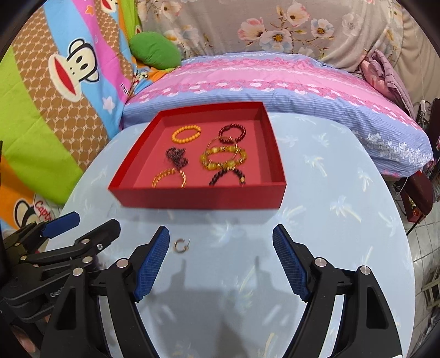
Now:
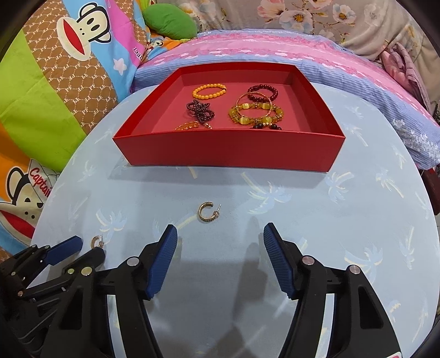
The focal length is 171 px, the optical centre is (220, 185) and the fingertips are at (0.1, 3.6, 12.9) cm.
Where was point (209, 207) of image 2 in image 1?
[181, 242]
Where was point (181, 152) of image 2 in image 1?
[160, 200]
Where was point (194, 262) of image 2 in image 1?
[173, 286]
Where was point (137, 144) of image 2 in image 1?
[126, 193]
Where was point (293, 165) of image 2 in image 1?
[246, 207]
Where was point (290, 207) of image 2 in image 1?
[242, 241]
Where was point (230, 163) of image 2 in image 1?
[198, 207]
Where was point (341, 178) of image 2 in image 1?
[292, 212]
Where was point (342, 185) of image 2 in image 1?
[292, 218]
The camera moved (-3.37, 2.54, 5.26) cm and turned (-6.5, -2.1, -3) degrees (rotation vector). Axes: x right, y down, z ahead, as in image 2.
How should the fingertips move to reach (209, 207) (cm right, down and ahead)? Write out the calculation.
Match in image 1: (181, 242)
Lens distortion: too large to triangulate
Depth: about 15.6 cm
Right of the camera = (x - centre x) * depth / focal length = (209 - 220) * 15.6 / 171 = -1.0 cm
Down from the camera = (y - centre y) * depth / focal length = (207 - 185) * 15.6 / 171 = 2.0 cm
From the fingertips = (right, down, depth) - fingertips = (-1.0, 2.0, 15.6) - (0.1, 3.6, 12.9) = (-1.1, -1.6, 2.7) cm
Would the fingertips close on that exact spot? no
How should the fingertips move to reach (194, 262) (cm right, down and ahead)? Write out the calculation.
Match in image 1: (173, 286)
Lens distortion: too large to triangulate
Depth: about 13.0 cm
Right of the camera: about -2.2 cm
Down from the camera: about 6.3 cm
From the fingertips = (right, down, depth) - fingertips = (-2.2, 6.3, 13.0) - (0.1, 3.6, 12.9) = (-2.3, 2.7, 0.1) cm
Would the fingertips close on that exact spot? no
